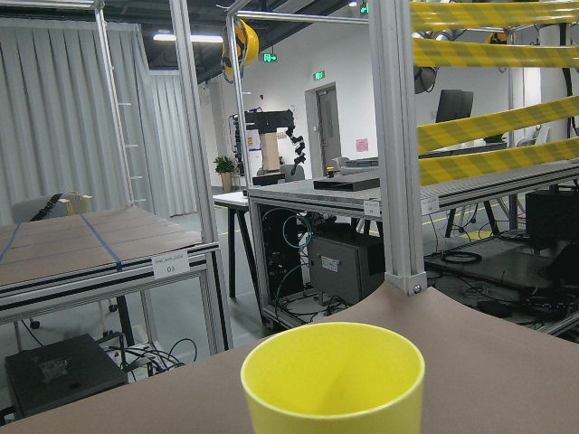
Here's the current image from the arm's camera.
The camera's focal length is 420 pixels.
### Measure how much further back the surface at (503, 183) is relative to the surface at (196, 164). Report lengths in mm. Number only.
564

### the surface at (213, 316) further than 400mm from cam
Yes

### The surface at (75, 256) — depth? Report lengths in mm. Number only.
998

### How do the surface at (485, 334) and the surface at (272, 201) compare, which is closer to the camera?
surface at (485, 334)

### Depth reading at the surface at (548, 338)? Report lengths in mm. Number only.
349

